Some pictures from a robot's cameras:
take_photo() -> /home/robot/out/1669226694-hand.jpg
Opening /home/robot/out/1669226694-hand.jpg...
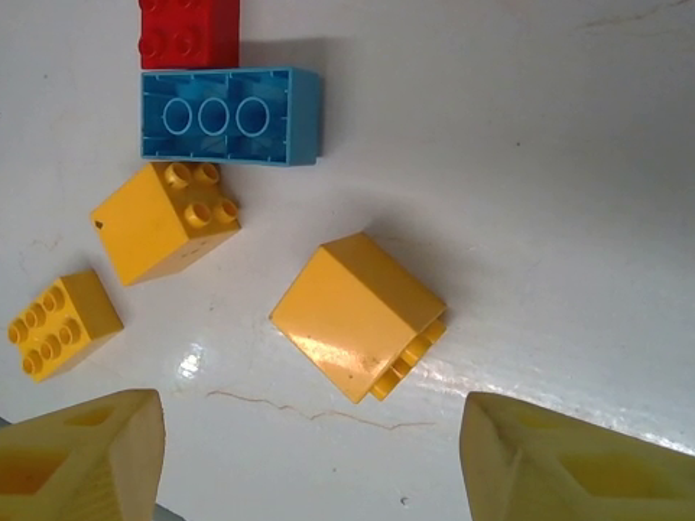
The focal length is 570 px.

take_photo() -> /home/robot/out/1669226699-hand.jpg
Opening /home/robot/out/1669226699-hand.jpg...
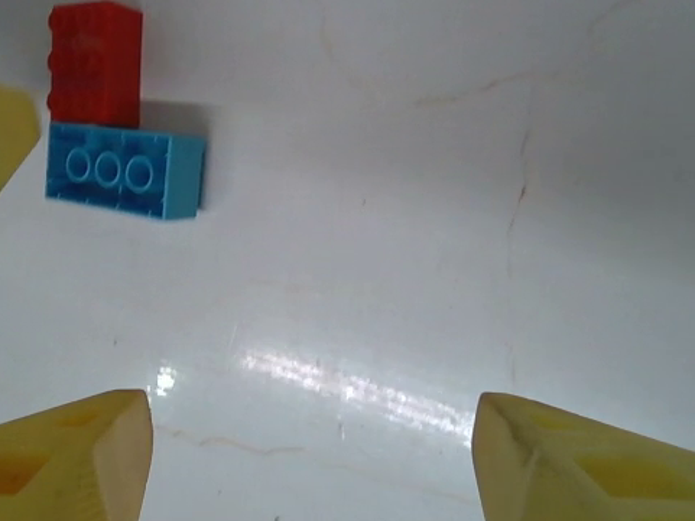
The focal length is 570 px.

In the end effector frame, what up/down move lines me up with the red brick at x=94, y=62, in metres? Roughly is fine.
0.03 up
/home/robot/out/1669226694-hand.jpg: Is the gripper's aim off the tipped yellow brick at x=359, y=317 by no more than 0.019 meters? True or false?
false
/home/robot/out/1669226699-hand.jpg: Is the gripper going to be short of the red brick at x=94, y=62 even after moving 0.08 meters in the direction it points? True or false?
true
